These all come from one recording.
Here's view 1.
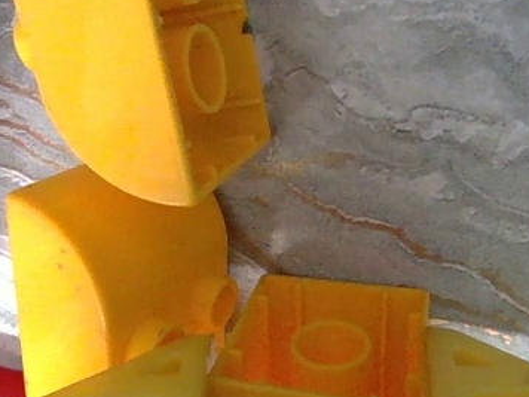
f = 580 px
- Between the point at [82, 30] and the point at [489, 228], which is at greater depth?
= point at [489, 228]
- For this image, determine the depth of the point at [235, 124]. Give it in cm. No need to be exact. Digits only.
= 10
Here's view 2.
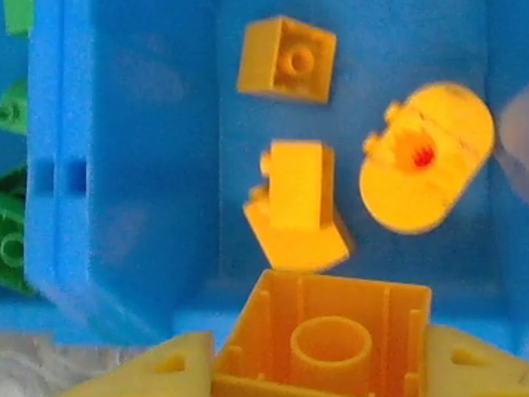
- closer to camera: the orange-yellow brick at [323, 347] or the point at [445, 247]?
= orange-yellow brick at [323, 347]
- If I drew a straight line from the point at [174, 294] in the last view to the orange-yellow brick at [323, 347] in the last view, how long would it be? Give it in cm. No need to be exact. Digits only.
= 15
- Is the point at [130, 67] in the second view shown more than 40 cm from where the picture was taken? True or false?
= false
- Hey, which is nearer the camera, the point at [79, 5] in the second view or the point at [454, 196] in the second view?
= point at [79, 5] in the second view
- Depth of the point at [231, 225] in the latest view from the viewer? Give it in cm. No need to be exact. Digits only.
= 28
